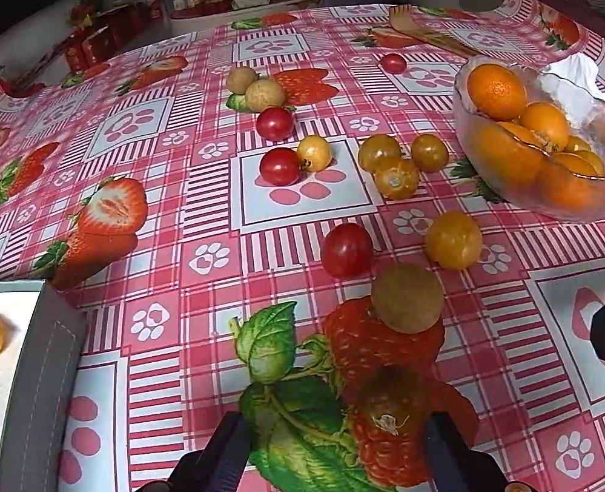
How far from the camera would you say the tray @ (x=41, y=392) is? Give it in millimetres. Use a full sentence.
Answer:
The image puts the tray @ (x=41, y=392) at a depth of 114 millimeters.
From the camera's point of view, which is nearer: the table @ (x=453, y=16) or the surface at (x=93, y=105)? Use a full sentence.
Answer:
Comparing the table @ (x=453, y=16) with the surface at (x=93, y=105), the nearer to the camera is the surface at (x=93, y=105).
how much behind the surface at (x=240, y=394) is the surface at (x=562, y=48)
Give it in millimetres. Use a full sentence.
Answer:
The surface at (x=562, y=48) is more remote from the camera than the surface at (x=240, y=394) by 208 millimeters.
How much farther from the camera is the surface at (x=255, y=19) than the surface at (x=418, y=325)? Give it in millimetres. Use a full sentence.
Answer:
The range offset of the surface at (x=255, y=19) beyond the surface at (x=418, y=325) is 316 millimeters.
